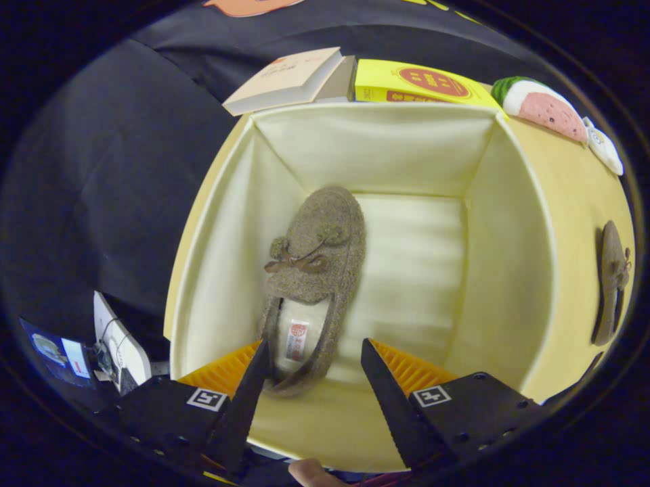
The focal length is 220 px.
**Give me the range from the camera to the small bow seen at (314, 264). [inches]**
7in

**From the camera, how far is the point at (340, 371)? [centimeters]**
19cm

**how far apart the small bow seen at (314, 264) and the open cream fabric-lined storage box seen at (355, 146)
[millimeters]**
118mm

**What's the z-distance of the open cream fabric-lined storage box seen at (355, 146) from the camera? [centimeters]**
16cm

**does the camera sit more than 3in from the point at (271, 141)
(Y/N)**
Y

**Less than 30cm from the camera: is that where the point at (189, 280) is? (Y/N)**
Y

